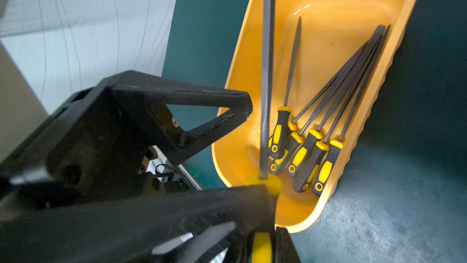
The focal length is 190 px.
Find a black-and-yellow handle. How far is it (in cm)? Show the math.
Pixel: (323, 172)
Opposite edges: (314, 193), (338, 140)
Size in the image = √((338 - 314)² + (193 - 140)²) = 58 px
Physical size ≈ 6.0 cm
Distance from the camera = focal length · physical size / size in the image = 190 · 6.0 / 58 = 19.7 cm
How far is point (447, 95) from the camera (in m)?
0.156
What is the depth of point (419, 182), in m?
0.163
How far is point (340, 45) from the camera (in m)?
0.211
